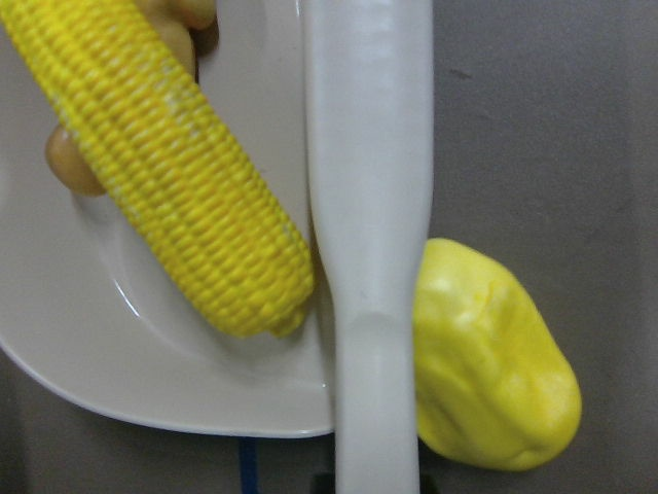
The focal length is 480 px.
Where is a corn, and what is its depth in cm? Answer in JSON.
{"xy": [162, 154], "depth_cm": 15.2}
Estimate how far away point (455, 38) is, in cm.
19.6
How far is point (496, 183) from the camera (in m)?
0.197
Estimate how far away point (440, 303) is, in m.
0.158
